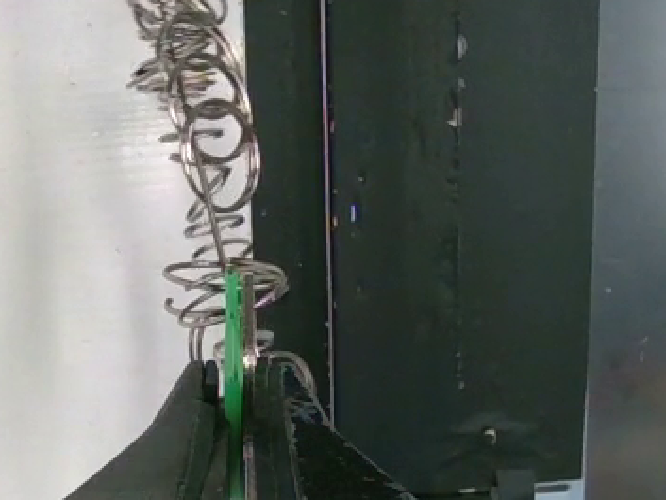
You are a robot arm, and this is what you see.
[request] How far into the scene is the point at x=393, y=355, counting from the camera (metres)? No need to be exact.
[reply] Depth: 0.41 m.
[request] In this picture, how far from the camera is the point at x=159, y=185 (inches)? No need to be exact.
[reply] 15 in, roughly.
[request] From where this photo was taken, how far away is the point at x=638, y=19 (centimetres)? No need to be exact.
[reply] Approximately 40 cm.
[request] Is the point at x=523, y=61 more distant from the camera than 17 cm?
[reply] Yes
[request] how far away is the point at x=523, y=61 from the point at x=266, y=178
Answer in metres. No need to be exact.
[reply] Straight line: 0.13 m.
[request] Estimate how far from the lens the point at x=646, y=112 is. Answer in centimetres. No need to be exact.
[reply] About 41 cm from the camera.
